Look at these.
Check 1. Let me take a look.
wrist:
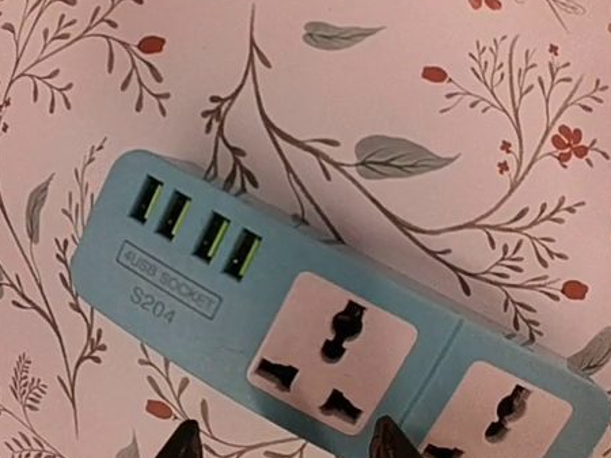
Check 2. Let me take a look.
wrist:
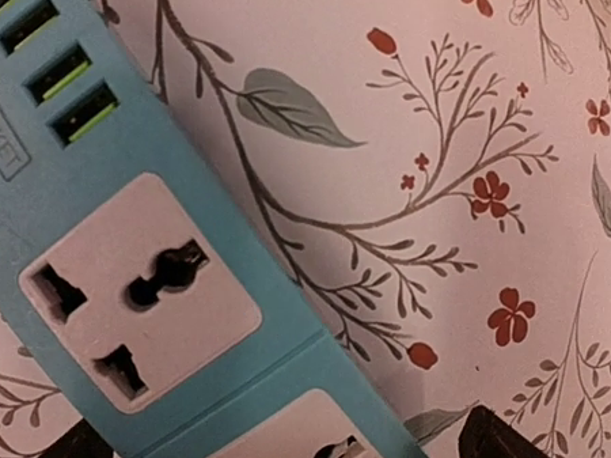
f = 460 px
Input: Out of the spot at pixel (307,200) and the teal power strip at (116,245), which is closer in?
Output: The teal power strip at (116,245).
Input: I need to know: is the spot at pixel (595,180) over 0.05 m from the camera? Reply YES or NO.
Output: YES.
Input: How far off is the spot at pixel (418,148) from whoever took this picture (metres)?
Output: 0.114 m.
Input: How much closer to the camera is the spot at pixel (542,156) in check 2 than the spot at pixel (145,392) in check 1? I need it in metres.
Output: 0.033 m.
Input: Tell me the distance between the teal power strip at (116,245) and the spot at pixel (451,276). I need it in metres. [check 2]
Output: 0.085 m.
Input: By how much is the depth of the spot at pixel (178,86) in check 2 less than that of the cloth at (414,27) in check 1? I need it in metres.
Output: 0.036 m.
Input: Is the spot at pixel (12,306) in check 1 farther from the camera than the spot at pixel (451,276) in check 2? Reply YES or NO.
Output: YES.
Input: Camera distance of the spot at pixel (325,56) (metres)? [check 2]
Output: 0.108 m.
